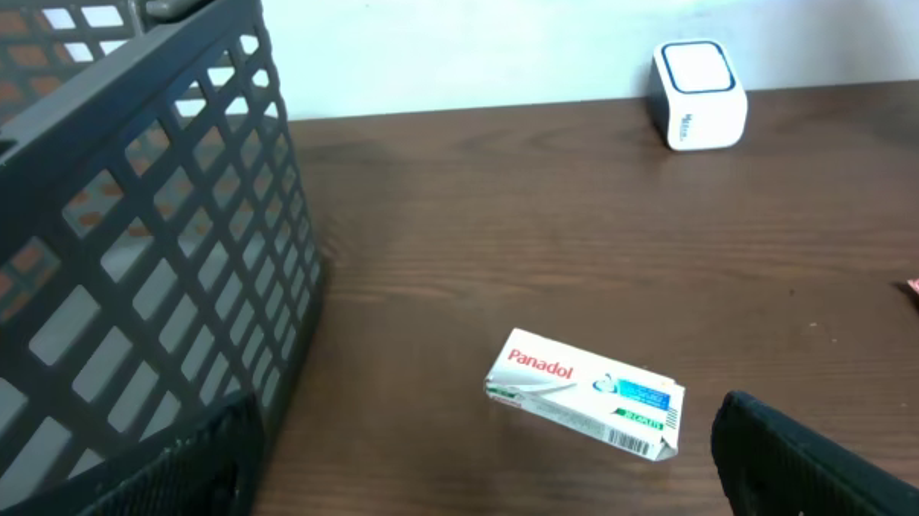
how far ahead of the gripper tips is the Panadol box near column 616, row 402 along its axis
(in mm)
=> About 176mm
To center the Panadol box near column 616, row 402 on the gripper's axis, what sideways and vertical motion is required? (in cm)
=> Right by 8.4cm, then down by 16.7cm
